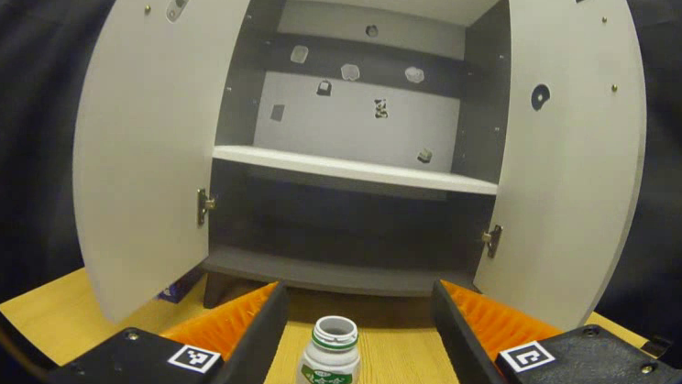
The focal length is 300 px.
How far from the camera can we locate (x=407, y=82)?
2.142 feet

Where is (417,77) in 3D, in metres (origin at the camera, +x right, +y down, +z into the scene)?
(0.188, -0.316, 0.649)

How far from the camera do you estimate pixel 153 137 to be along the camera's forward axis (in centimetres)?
26.4

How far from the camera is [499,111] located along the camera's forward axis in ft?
1.493

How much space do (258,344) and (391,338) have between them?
448mm

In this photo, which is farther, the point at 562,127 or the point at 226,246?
the point at 226,246

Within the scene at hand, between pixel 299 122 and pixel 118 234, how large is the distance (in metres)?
0.525

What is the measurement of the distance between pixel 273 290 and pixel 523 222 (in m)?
0.356

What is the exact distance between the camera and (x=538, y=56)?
31.7 cm

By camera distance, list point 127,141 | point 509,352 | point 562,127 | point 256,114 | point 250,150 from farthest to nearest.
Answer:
point 256,114 → point 250,150 → point 562,127 → point 127,141 → point 509,352

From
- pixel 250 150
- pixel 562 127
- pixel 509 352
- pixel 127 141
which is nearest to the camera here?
pixel 509 352

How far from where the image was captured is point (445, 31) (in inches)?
24.23

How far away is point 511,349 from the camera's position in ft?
0.238

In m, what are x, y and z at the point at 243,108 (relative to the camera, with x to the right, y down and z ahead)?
(-0.201, -0.185, 0.547)

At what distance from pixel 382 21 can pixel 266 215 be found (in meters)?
0.614

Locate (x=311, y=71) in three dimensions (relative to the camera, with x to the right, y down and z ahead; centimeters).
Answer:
(-7.6, -32.4, 64.6)

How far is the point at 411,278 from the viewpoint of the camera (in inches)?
19.47

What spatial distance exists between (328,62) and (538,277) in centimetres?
65.6

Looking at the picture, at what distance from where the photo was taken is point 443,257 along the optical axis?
0.583m

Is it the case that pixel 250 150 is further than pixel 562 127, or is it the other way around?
pixel 250 150

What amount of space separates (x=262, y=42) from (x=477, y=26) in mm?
508

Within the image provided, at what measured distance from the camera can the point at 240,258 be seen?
48.2 centimetres

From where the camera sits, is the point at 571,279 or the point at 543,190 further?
the point at 543,190
